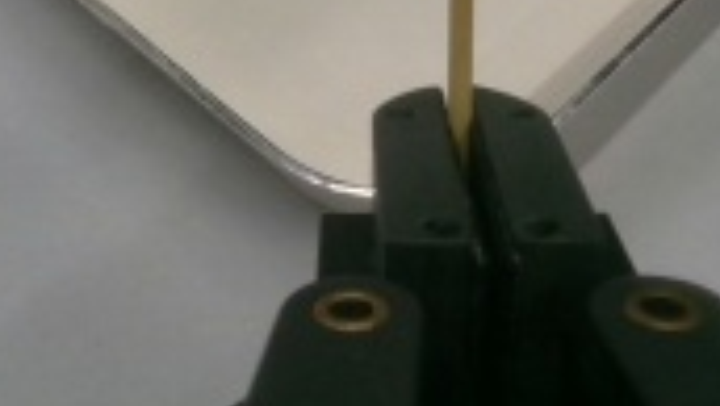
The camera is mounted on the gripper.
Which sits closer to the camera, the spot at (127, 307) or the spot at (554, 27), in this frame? the spot at (127, 307)
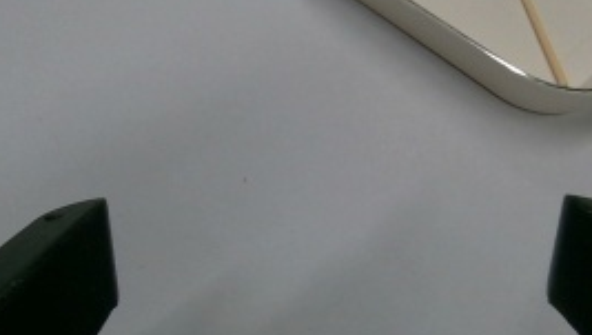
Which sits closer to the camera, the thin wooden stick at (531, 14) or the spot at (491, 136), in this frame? the spot at (491, 136)
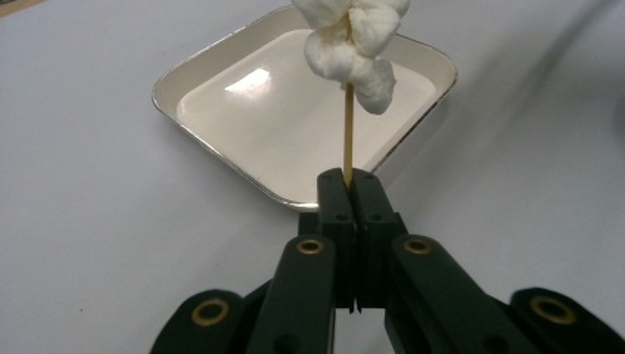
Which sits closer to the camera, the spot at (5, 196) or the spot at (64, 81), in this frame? the spot at (5, 196)
